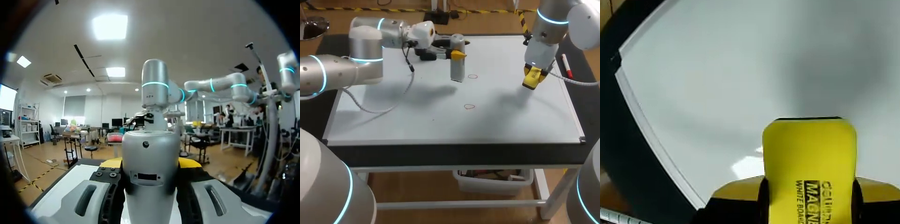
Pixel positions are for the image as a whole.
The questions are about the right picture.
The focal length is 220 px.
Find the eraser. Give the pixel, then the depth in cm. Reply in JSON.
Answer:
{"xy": [807, 196], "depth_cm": 9.6}

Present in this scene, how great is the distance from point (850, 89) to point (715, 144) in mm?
144

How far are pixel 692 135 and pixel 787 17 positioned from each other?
153mm

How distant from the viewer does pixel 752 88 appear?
20.4 centimetres

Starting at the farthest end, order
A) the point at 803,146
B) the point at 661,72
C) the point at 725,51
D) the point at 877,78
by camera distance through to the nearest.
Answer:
the point at 661,72
the point at 725,51
the point at 877,78
the point at 803,146

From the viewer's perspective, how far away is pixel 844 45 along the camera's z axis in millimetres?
179

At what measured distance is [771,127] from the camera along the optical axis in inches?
4.09

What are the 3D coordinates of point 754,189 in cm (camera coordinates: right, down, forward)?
(0.1, 3.4, 9.1)

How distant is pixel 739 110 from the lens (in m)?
0.210

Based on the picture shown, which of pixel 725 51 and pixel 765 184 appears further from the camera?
pixel 725 51

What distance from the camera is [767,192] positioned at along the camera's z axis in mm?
100

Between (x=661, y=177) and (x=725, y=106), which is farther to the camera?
(x=661, y=177)

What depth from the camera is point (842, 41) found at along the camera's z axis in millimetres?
179

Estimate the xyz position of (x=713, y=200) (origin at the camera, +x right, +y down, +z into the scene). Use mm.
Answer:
(-17, 37, 84)

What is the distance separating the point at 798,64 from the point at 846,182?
128 mm

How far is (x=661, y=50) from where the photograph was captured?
0.736ft

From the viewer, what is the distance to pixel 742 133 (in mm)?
212

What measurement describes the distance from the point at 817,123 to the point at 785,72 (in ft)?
0.352
